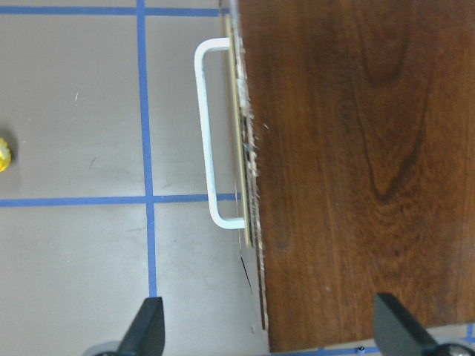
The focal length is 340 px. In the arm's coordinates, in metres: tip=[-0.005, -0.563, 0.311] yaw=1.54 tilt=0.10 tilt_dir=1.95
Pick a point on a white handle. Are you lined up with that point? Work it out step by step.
White handle: pixel (213, 44)
Going straight down, the gripper lands at: (238, 229)
Error right in the picture ≈ -0.018 m
Error up in the picture ≈ 0.164 m
Picture right, in the arm's axes = (cos(yaw), sin(yaw)) = (cos(1.54), sin(1.54)) = (0.031, 1.000)
Picture up, in the arm's axes = (-sin(yaw), cos(yaw)) = (-1.000, 0.031)
Move = error right × picture right + error up × picture up = -0.018 × (0.031, 1.000) + 0.164 × (-1.000, 0.031) = (-0.165, -0.013) m
Target = tip + move = (-0.005, -0.563) + (-0.165, -0.013) = (-0.170, -0.576) m
Distance to move = √((-0.165)² + (-0.013)²) = 0.166 m
Lined up (within 0.02 m)? 0.166 ≥ 0.02, so no
